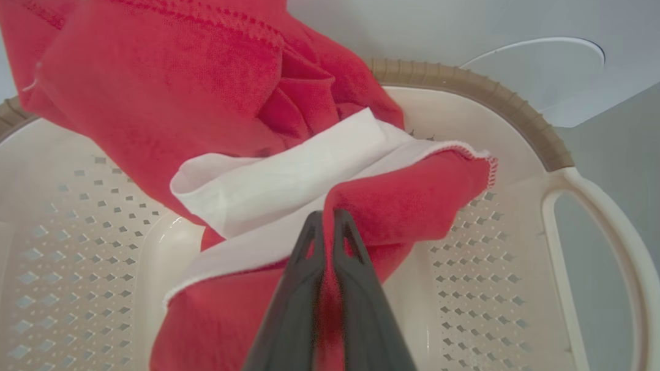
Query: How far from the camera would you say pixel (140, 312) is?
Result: 9.1 inches
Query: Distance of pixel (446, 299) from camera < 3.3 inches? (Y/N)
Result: N
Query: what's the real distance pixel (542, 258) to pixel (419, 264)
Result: 3.3 inches
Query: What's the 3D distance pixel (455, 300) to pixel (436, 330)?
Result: 1.1 inches
